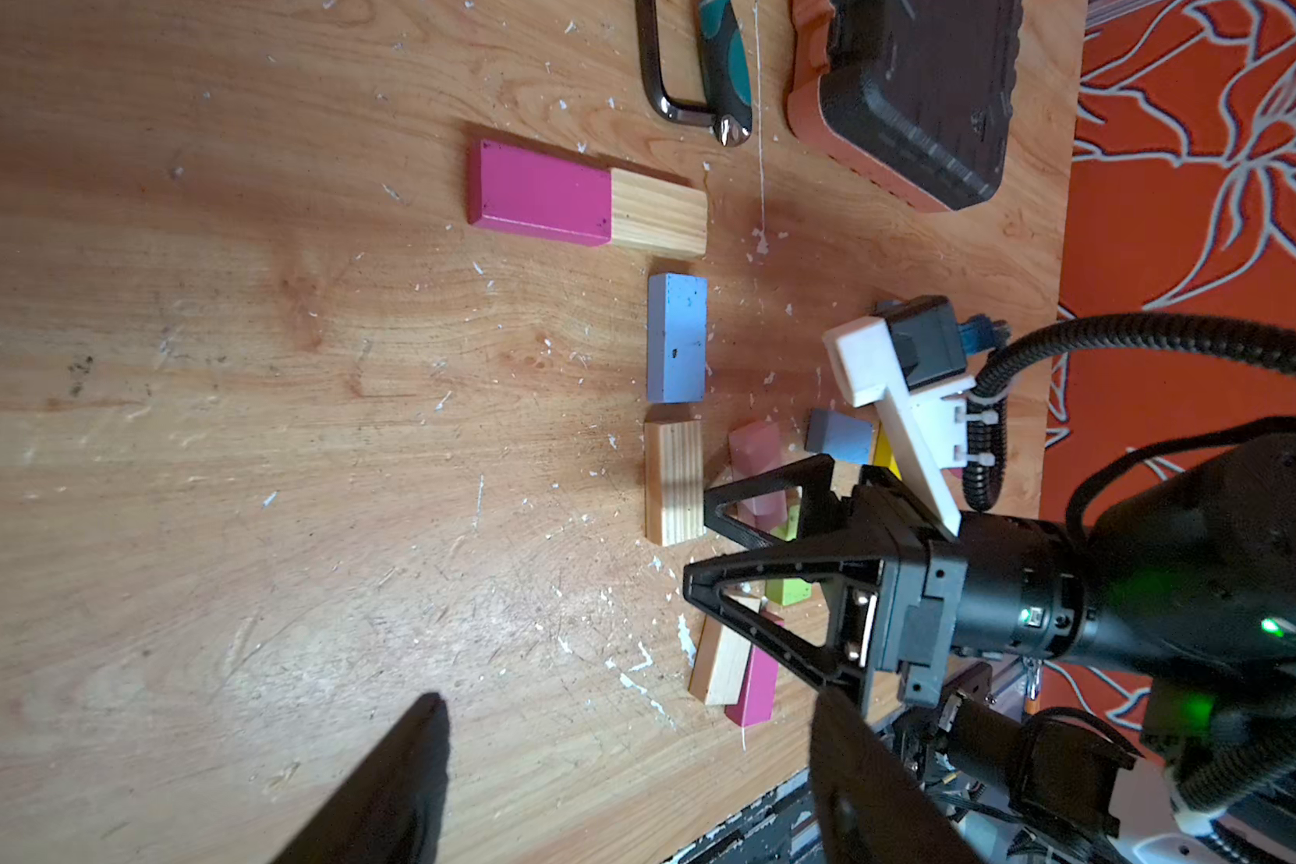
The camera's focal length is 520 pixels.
Q: What is the depth value of the magenta block @ x=536, y=199?
(A) 21.2cm
(B) 10.7cm
(C) 5.4cm
(D) 2.7cm
A: A
Q: So how far away from us is the blue block @ x=677, y=337 in this picture?
(A) 57.3cm
(B) 26.2cm
(C) 17.7cm
(D) 38.7cm
A: B
Q: Calculate the distance from the plain wood block @ x=657, y=214 to the green-handled screwdriver @ x=724, y=56.
(A) 3.7cm
(B) 8.5cm
(C) 2.4cm
(D) 5.6cm
A: B
Q: width of the blue block @ x=677, y=337?
(A) 10.4cm
(B) 5.7cm
(C) 3.1cm
(D) 18.8cm
A: C
